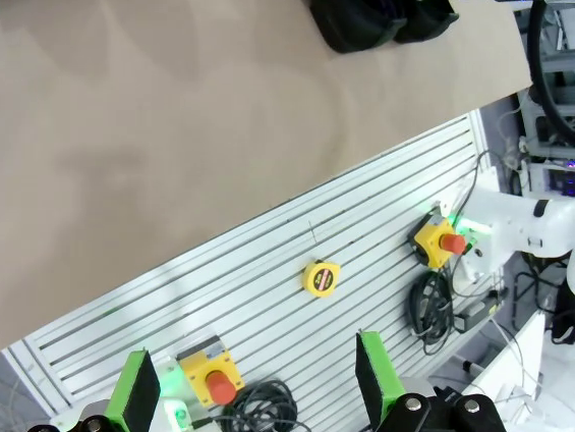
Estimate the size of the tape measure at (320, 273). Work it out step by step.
Real size ≈ 5.8 cm
Opposite edges: (315, 295), (324, 262)
Apparent size = √((324 - 315)² + (295 - 262)²) = 34 px
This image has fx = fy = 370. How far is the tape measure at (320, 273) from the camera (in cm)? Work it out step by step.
Distance = focal length · real size / apparent size = 370 · 5.8 / 34 = 63.1 cm
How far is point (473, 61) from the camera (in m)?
0.506
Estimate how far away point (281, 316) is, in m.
0.620
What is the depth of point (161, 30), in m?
0.331
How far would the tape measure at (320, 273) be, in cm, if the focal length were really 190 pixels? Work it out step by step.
Distance = focal length · real size / apparent size = 190 · 5.8 / 34 = 32.4 cm
